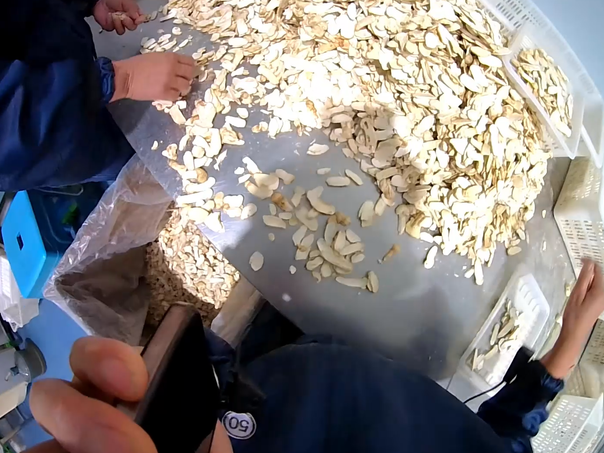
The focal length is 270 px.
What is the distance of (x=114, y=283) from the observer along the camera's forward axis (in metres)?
0.58

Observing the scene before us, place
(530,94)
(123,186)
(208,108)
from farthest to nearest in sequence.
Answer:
1. (123,186)
2. (208,108)
3. (530,94)

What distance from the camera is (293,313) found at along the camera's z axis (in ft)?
1.29

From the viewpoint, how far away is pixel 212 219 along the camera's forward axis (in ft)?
1.27

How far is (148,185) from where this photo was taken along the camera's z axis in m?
0.58

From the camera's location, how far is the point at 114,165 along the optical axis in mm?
577

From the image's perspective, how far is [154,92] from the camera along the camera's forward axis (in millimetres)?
311

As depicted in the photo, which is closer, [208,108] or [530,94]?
[530,94]

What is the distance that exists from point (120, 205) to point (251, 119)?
0.41 metres

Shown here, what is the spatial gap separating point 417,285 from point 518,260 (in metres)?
0.29

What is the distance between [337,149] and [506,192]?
0.30 m

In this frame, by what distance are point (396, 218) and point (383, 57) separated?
25.8 centimetres

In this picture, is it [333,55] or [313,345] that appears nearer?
[313,345]

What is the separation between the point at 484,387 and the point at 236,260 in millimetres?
564

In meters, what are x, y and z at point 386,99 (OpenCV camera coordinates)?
(0.131, -0.206, 0.375)

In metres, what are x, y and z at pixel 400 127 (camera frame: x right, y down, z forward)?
(0.150, -0.157, 0.374)

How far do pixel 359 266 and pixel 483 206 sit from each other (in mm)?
236

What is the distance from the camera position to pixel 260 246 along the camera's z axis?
393 mm

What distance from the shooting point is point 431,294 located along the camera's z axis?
1.353ft

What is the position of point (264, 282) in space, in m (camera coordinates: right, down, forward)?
(-0.057, 0.085, 0.394)

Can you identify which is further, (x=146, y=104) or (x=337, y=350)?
(x=146, y=104)

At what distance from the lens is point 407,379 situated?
9.05 inches

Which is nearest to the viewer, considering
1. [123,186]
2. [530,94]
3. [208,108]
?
[530,94]
